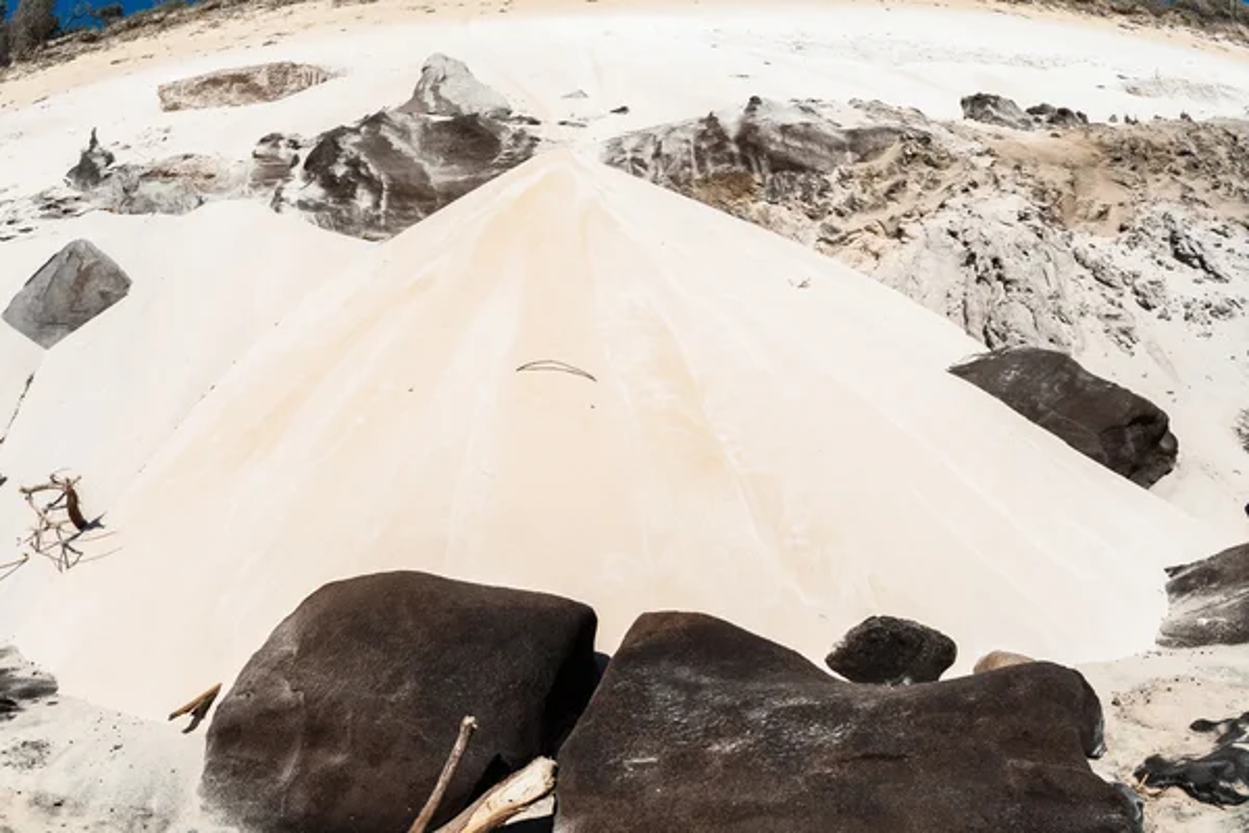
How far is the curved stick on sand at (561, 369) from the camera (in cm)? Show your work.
Edges: (515, 369), (597, 379)
Actual span ≈ 37.2 cm
Span in the image = √((597 - 515)² + (379 - 369)²) = 83 px
Focal length ≈ 1050 px
Depth = focal length × actual span / span in the image = 1050 × 37.2 / 83 = 470.6 cm
